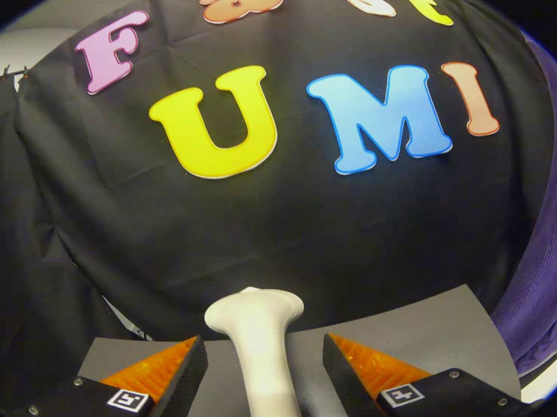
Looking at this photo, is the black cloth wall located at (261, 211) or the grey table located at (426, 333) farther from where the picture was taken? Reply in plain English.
Given the black cloth wall located at (261, 211) and the grey table located at (426, 333), the farther one from the lens is the black cloth wall.

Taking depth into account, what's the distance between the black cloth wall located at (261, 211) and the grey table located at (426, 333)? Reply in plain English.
The black cloth wall located at (261, 211) and the grey table located at (426, 333) sit about 53.5 centimeters from each other.

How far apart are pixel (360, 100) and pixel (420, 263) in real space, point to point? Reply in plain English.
Measured point to point, pixel (360, 100) and pixel (420, 263) are 59.7 centimeters apart.

